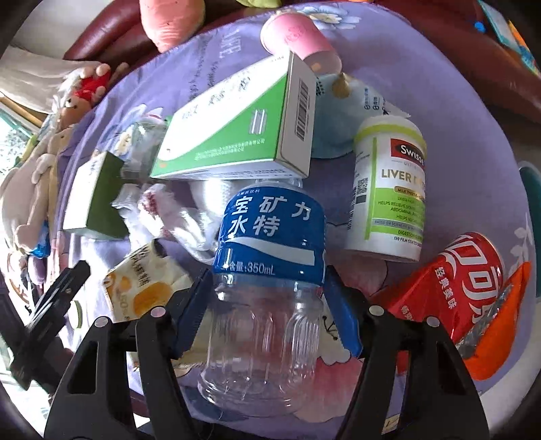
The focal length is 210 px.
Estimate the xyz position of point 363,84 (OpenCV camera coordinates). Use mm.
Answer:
(70, -97, 116)

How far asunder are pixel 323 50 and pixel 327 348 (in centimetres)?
25.1

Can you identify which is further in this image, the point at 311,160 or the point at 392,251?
the point at 311,160

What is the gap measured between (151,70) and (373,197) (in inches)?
20.75

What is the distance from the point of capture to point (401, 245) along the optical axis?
89 mm

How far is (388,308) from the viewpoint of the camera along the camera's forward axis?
91 millimetres

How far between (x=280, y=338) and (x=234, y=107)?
12.4 cm

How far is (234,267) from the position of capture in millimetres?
92

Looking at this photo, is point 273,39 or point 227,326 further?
point 273,39

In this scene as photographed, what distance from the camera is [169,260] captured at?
0.144m

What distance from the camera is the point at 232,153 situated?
10.2cm

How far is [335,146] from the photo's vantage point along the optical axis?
0.148 meters

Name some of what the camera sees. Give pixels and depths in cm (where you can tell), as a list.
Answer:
- pill jar (389, 189): 9.6 cm
- green-and-white carton (236, 127): 10.3 cm
- teal bin (533, 189)
- water bottle (267, 270)

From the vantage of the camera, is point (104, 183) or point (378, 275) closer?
point (378, 275)

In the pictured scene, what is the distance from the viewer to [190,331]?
7.6 cm

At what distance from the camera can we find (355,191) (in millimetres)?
113

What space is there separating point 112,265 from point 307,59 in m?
0.316

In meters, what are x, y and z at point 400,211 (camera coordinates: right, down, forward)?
(0.069, -0.004, 0.091)
